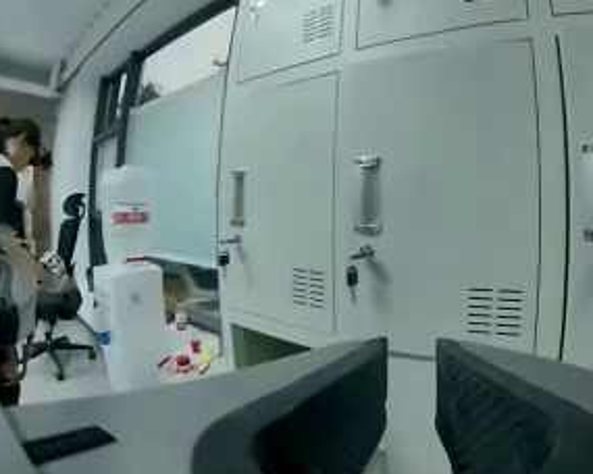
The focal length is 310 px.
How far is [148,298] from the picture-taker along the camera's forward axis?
1.717m

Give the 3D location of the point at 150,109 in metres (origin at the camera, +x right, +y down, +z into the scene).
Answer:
(-1.315, -1.051, 2.676)

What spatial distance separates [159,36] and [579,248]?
11.076 ft

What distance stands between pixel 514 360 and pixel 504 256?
0.949 feet

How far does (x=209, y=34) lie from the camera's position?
7.069 feet

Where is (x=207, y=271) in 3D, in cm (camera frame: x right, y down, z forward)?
(-58.2, 22.4, 214.7)

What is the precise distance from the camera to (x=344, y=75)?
0.453m

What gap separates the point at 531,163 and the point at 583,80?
4.88 inches

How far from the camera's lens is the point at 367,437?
0.330 ft

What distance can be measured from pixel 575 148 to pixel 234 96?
620 millimetres

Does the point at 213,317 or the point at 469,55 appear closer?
the point at 469,55

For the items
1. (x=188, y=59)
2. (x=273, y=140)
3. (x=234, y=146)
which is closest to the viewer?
(x=273, y=140)

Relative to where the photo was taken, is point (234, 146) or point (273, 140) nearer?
point (273, 140)

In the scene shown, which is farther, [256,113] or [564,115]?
[256,113]

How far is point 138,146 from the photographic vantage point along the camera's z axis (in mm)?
2812

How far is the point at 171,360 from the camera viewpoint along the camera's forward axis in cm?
147.2

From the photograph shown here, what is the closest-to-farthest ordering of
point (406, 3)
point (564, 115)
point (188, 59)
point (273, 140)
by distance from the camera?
point (564, 115)
point (406, 3)
point (273, 140)
point (188, 59)

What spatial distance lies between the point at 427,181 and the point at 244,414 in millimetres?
373

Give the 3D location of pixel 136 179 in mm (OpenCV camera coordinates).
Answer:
(-849, -275, 1672)

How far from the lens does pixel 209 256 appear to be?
210.1cm

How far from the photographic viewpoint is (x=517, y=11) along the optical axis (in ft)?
0.887

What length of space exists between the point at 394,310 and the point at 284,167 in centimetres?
29.9

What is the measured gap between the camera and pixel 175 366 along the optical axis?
56.88 inches
